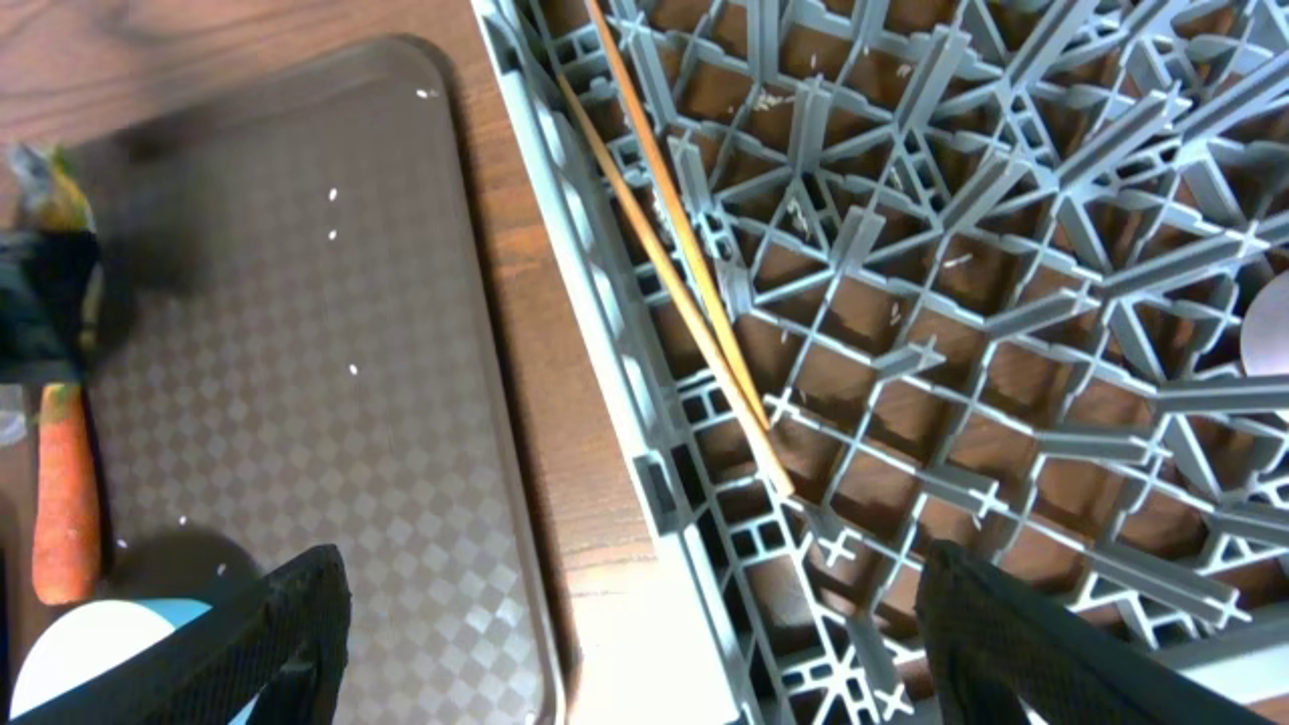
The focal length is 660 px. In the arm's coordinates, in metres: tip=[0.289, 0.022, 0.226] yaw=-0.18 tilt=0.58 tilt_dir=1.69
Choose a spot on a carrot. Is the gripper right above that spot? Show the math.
Carrot: pixel (65, 552)
Going straight down, the gripper lands at: (729, 491)
Offset right in the picture ≈ -0.367 m
Offset up in the picture ≈ -0.041 m
Picture right, in the arm's axes = (cos(yaw), sin(yaw)) = (cos(-0.18), sin(-0.18)) = (0.984, -0.179)
Picture up, in the arm's axes = (-sin(yaw), cos(yaw)) = (0.179, 0.984)
Move = offset right × picture right + offset up × picture up = -0.367 × (0.984, -0.179) + (-0.041) × (0.179, 0.984) = (-0.368, 0.025) m
Target = tip + move = (0.289, 0.022) + (-0.368, 0.025) = (-0.079, 0.047) m
Distance to move = √((-0.368)² + 0.025²) = 0.369 m
Lined up (within 0.02 m)? 0.369 ≥ 0.02, so no
